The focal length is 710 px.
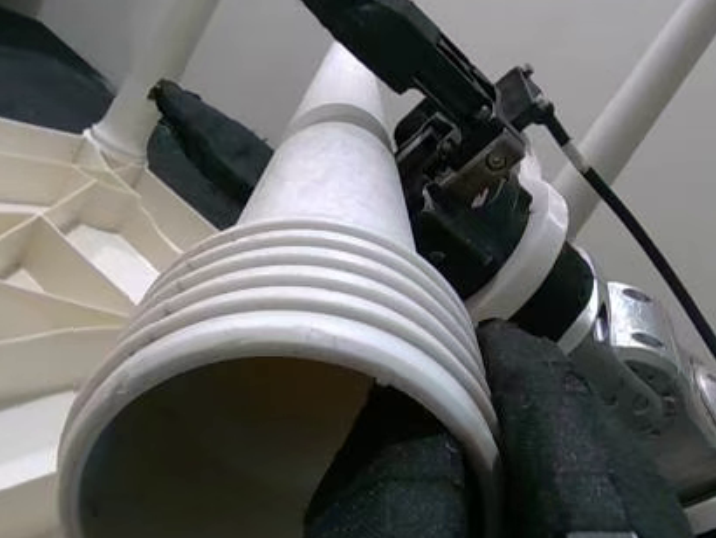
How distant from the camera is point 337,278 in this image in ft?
0.25

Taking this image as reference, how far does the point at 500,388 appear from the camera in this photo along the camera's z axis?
81 millimetres

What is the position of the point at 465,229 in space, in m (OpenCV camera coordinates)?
(0.034, -0.012, 0.223)

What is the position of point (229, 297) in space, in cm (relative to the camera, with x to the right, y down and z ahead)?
(-1.3, 0.3, 7.5)

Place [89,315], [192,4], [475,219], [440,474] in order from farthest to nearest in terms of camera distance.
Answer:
[192,4] > [89,315] > [475,219] > [440,474]

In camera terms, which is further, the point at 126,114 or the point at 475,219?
the point at 126,114

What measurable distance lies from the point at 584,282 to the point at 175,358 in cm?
20.0

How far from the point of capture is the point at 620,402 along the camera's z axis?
0.823ft

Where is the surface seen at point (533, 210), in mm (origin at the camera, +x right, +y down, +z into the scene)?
(58, -19, 232)

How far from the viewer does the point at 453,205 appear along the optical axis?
22.5 centimetres

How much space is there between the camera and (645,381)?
0.25 metres

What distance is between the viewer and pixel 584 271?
9.67 inches

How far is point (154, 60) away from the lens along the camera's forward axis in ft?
1.95

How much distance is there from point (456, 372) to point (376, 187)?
0.07m

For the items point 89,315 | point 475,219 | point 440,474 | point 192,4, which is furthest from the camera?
point 192,4

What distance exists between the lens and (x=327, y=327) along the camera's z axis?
6.9cm

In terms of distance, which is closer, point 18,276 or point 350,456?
point 350,456

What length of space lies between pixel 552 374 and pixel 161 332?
4.3cm

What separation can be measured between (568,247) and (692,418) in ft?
0.27

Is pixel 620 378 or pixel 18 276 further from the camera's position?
pixel 18 276

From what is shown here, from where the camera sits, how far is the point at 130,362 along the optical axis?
0.233 feet

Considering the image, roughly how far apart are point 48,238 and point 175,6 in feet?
0.83

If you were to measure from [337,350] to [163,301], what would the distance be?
0.079 feet
